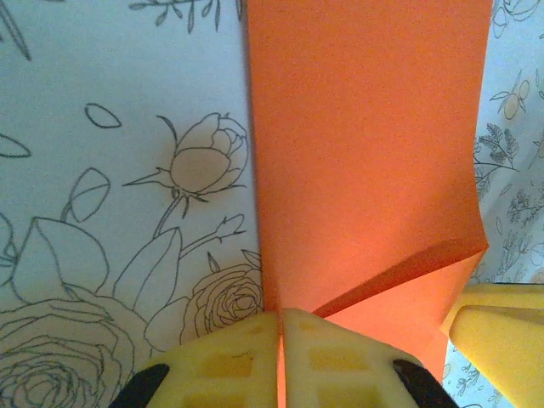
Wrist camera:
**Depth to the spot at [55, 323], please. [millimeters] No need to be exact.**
Roughly 63 mm.

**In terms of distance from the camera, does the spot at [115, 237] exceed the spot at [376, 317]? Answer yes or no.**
No.

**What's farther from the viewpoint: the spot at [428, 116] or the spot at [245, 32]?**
Farther: the spot at [428, 116]

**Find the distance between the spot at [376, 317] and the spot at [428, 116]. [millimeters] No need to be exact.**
approx 72 mm

